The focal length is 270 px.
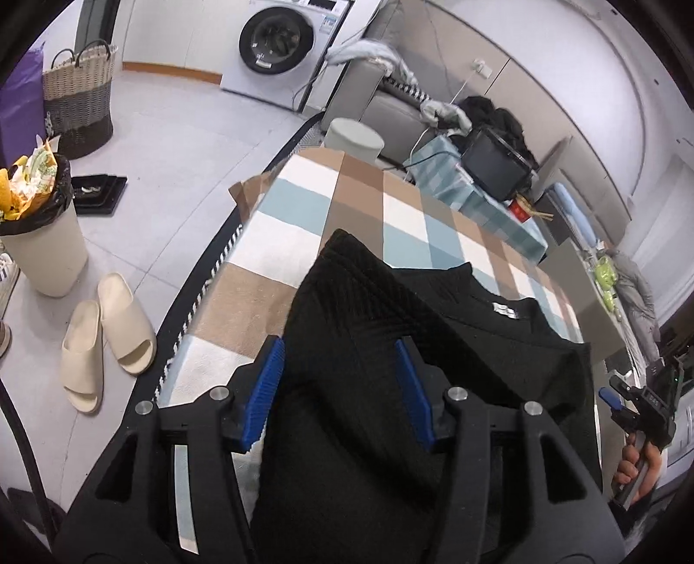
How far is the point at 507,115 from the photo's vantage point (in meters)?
1.741

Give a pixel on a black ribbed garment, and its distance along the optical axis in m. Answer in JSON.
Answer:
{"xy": [391, 329], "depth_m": 0.204}

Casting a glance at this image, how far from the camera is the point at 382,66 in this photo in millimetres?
1183

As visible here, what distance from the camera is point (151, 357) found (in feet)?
1.797

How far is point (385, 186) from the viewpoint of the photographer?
0.423m

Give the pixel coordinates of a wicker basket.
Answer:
[77,96]

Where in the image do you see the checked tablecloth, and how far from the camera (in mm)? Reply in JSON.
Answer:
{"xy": [294, 226], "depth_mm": 288}

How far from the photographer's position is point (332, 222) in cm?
31.7

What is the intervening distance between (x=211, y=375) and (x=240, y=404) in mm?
120

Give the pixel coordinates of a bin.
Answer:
[40,226]

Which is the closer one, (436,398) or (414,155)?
(436,398)

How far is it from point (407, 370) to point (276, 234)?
0.700 ft

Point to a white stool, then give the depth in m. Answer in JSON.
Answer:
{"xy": [354, 139], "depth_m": 1.162}

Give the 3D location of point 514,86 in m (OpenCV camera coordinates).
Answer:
(1.785, -1.943, 1.800)

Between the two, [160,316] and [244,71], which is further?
[244,71]

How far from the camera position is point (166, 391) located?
5.84 inches

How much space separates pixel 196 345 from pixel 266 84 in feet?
6.553

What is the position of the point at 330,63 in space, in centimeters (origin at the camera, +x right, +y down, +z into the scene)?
(-6.1, -122.3, 118.7)

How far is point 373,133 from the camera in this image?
1.333 meters

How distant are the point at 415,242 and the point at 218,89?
2.173 m

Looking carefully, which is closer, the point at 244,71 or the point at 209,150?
the point at 209,150

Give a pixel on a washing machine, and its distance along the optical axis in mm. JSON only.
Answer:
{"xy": [282, 48], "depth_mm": 1278}

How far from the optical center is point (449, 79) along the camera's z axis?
1837mm
